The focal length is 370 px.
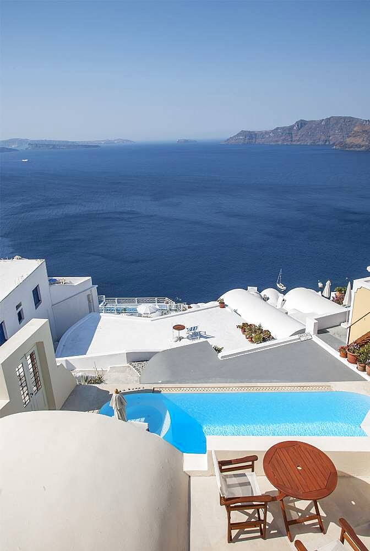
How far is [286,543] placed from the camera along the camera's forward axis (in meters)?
6.07

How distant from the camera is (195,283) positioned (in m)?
52.5

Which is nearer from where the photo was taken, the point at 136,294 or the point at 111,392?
the point at 111,392

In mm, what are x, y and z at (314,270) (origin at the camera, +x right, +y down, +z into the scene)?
(19044, -690, 54812)

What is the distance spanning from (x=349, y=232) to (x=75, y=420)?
72524 mm

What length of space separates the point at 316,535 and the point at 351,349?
1048 cm

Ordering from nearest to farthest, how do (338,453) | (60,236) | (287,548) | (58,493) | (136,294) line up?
(58,493) < (287,548) < (338,453) < (136,294) < (60,236)

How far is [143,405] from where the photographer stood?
42.0 feet

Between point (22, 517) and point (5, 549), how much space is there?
1.16 feet

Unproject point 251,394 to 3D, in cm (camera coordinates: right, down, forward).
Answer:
(230, 409, 1280)

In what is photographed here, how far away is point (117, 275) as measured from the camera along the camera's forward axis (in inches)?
2200

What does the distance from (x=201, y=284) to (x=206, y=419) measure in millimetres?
40683

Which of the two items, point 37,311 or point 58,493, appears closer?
point 58,493

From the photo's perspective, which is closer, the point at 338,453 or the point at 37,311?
the point at 338,453

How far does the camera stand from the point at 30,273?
24.5m

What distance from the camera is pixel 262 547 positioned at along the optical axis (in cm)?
600

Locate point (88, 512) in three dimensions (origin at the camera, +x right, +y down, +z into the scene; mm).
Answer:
(-1241, 3062, 4801)

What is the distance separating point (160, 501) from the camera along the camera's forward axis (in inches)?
223

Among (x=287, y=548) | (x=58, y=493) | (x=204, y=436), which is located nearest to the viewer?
(x=58, y=493)

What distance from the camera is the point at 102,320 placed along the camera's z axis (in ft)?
89.6

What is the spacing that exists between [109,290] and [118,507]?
1848 inches

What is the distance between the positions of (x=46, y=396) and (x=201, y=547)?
700 centimetres

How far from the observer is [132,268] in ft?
191
